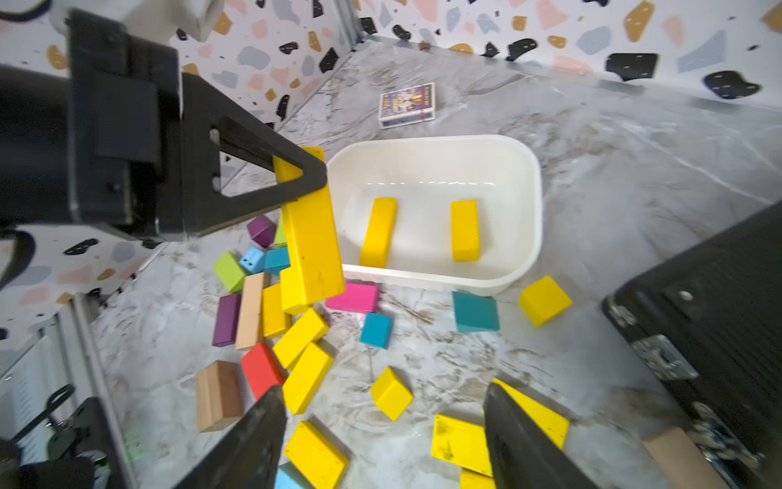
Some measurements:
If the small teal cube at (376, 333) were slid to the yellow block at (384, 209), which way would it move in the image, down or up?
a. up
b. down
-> a. up
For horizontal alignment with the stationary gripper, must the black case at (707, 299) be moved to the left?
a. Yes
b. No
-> a. Yes
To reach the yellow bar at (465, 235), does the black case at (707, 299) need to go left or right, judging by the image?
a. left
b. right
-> a. left
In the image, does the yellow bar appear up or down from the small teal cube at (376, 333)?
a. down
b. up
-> b. up
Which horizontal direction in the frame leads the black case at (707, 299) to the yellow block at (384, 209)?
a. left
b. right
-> a. left
